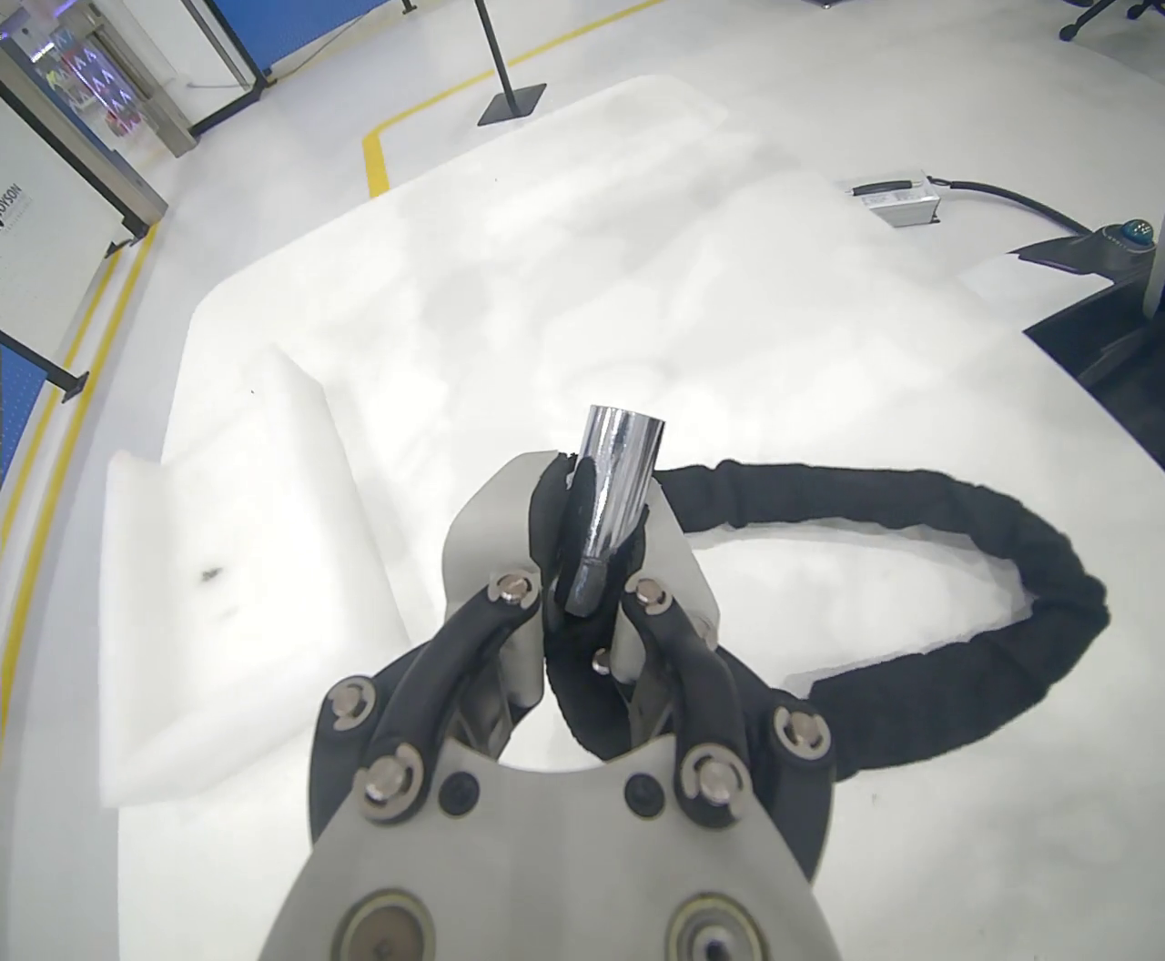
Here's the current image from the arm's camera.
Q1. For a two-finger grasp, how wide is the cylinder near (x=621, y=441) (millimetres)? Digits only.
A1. 18

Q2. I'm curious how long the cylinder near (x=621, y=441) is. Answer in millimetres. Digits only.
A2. 51

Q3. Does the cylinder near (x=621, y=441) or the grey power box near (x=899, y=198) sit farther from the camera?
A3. grey power box

